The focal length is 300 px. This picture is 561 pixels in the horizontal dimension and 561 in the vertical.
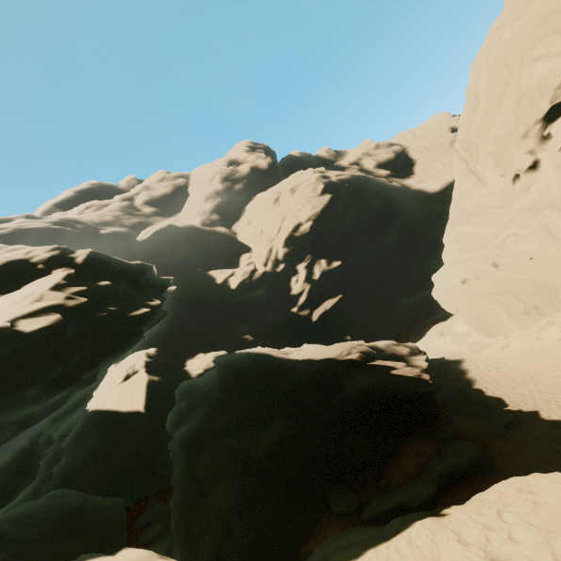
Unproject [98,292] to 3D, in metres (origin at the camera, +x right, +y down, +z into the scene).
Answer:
(-7.77, 0.48, 13.03)

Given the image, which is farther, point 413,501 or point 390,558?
point 413,501

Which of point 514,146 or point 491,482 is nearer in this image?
point 491,482

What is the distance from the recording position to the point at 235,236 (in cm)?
6710

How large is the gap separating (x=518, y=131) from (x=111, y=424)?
152 ft

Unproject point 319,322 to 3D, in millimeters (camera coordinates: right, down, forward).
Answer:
(6883, 7250, 52870)

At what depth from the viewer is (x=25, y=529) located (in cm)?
1978

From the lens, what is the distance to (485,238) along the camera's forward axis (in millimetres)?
27615

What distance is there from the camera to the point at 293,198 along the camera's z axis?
201 ft

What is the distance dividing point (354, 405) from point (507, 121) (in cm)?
2354

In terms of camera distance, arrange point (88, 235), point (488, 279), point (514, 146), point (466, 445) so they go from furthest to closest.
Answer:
1. point (88, 235)
2. point (488, 279)
3. point (514, 146)
4. point (466, 445)

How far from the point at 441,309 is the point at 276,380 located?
151ft

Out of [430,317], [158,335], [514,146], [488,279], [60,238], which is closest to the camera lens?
[514,146]

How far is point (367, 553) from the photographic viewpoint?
652 centimetres

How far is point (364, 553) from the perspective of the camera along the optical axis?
656 centimetres

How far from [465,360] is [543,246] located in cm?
1077

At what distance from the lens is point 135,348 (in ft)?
156

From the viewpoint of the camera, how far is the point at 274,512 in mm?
15123

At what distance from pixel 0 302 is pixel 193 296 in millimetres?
45561

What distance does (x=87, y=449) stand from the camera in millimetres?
31467

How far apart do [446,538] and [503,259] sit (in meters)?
25.8

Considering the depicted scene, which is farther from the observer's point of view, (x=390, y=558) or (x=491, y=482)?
(x=491, y=482)

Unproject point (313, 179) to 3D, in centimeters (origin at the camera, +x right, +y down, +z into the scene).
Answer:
(696, -2105, 6171)
